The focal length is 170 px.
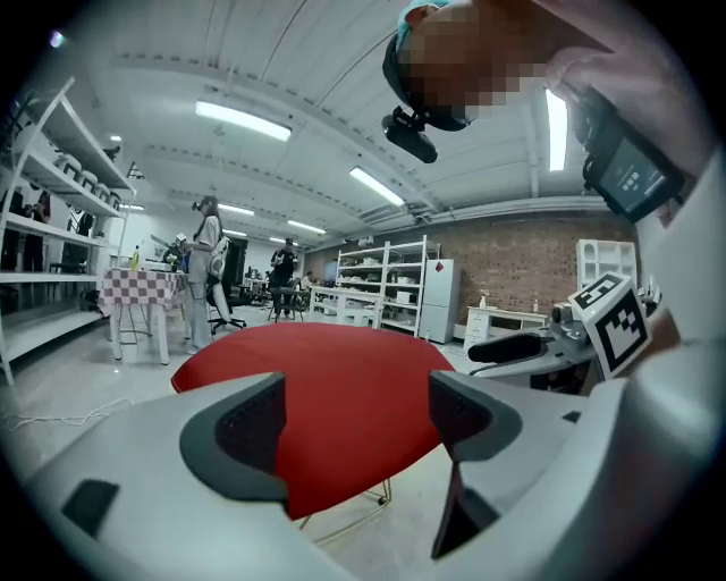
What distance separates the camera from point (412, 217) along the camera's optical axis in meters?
3.995

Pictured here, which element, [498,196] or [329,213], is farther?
[329,213]

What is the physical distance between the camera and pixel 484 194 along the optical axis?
287.9cm

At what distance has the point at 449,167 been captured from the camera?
2.402m

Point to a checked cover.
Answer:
[141, 288]

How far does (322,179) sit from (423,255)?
271.3cm

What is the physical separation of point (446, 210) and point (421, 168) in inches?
59.35

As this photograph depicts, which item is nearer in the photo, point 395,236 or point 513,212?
point 513,212

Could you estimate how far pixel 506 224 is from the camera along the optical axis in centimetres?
269.8

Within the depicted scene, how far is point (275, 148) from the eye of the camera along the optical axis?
226.6cm

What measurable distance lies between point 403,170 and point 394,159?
0.278 metres

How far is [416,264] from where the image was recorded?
3.543 metres

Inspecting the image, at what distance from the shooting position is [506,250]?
2711 millimetres

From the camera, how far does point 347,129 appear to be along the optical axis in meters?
1.869

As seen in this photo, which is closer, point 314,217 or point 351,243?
point 314,217

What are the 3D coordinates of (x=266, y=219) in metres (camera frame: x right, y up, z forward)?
(-3.198, 2.294, 5.012)

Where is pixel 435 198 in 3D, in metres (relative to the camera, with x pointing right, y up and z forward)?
(1.632, 2.030, 3.393)

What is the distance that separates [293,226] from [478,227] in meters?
5.371
